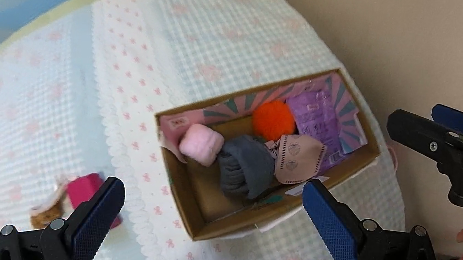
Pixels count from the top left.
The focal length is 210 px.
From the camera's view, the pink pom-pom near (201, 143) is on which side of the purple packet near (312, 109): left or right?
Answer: Left
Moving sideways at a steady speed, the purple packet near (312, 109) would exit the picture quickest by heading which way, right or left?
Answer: Right
